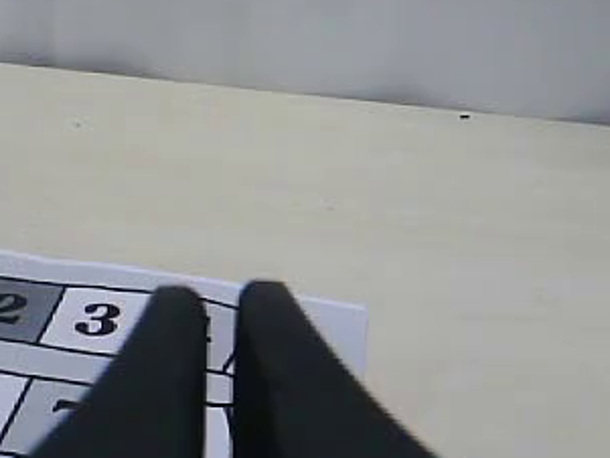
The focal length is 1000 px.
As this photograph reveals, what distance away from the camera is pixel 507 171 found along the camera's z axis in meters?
0.66

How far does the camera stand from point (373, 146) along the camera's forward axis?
26.38 inches

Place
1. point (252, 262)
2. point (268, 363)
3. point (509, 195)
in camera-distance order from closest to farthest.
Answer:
1. point (268, 363)
2. point (252, 262)
3. point (509, 195)

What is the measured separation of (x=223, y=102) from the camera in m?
0.70

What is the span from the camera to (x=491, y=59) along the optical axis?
0.72 metres

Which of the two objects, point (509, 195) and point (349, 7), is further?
point (349, 7)

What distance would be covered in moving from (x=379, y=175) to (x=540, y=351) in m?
0.18

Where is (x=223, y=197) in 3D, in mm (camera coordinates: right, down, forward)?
(-47, -18, 587)

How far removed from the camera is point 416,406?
0.45 metres

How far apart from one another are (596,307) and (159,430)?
19.19 inches

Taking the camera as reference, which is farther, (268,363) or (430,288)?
(430,288)

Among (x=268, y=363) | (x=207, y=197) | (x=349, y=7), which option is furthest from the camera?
(x=349, y=7)

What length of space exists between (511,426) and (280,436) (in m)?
0.39

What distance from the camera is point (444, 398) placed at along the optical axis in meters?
0.46

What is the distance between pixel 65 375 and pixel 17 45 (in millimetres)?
363

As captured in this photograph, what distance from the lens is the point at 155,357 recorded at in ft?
0.31

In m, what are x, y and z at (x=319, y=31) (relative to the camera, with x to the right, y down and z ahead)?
(0.011, -0.141, 0.710)

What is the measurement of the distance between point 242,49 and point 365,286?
0.26m

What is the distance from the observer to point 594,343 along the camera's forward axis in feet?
1.68

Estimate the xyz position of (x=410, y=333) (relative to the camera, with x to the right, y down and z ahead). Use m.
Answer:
(0.050, 0.049, 0.498)

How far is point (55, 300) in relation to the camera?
1.574 ft

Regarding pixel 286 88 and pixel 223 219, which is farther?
pixel 286 88

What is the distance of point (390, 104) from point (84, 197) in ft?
0.86
